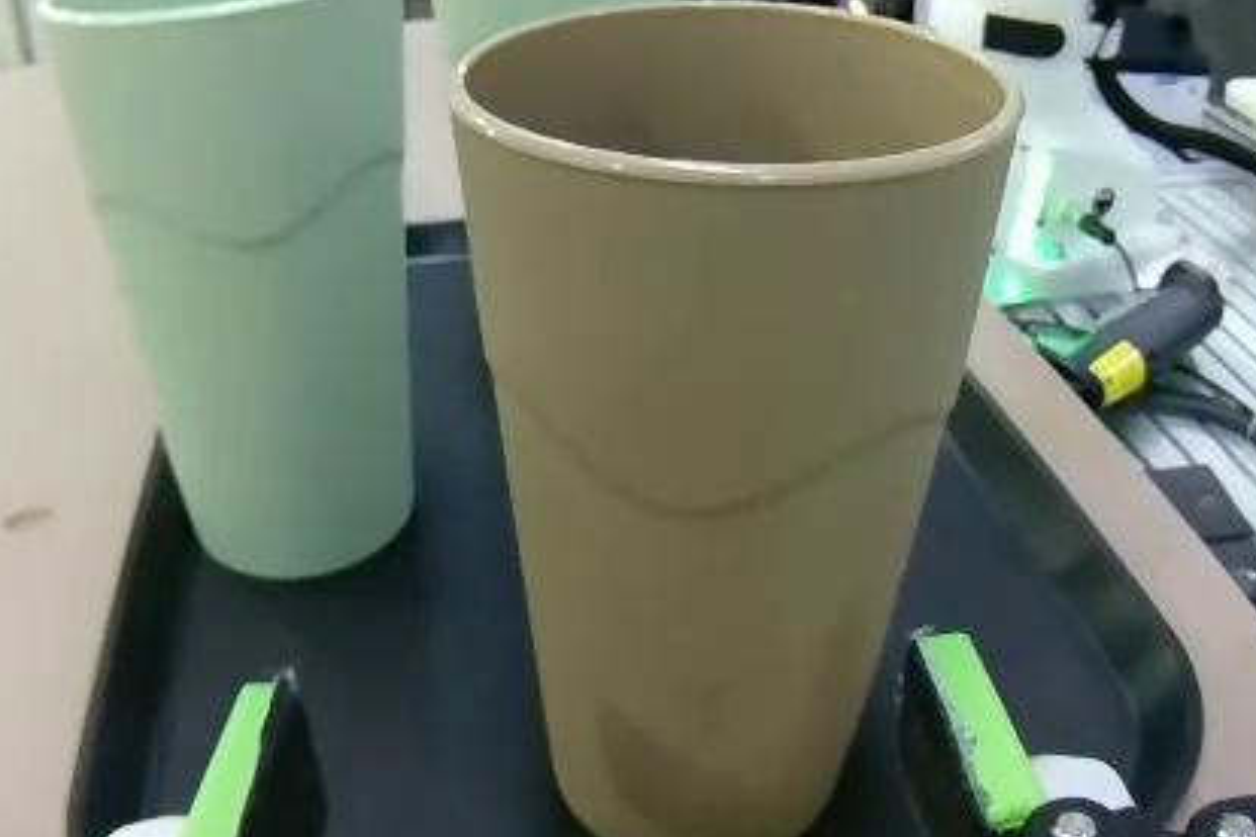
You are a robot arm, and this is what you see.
Width-wise, the tan-brown cup comes in at 2.8 inches.
The distance from the camera to the tan-brown cup is 5.7 inches.
